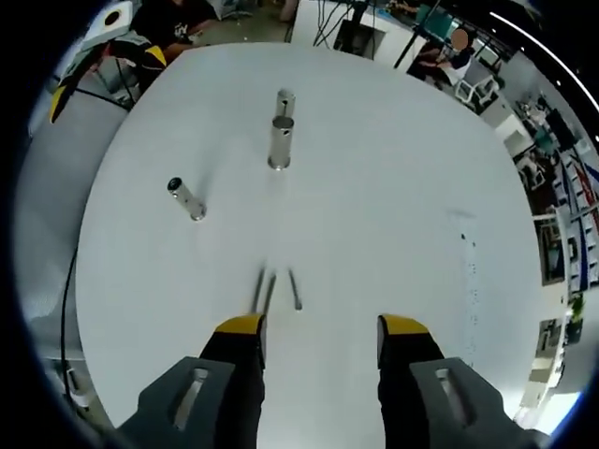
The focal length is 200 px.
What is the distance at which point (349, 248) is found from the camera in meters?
0.20

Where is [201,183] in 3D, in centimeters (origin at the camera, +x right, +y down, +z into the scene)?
(-12.0, -4.9, 19.0)

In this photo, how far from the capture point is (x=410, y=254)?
0.700 ft

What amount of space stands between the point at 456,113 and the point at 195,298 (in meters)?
0.70

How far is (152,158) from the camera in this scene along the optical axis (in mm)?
185

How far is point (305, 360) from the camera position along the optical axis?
0.16m

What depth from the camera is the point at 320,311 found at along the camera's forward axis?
17.7 cm

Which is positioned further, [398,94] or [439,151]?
[398,94]

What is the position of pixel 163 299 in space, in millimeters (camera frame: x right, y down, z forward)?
(-148, 71, 147)

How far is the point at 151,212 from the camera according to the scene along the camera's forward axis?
168 millimetres

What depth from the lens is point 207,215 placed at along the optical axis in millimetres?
182

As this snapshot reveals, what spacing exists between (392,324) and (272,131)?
6.71 inches

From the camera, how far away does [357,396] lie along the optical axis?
154 mm

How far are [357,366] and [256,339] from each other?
146 mm

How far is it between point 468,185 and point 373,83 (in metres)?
0.28

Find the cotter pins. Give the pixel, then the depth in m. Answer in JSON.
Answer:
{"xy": [258, 291], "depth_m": 0.171}

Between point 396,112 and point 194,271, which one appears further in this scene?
point 396,112

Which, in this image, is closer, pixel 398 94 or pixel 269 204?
pixel 269 204
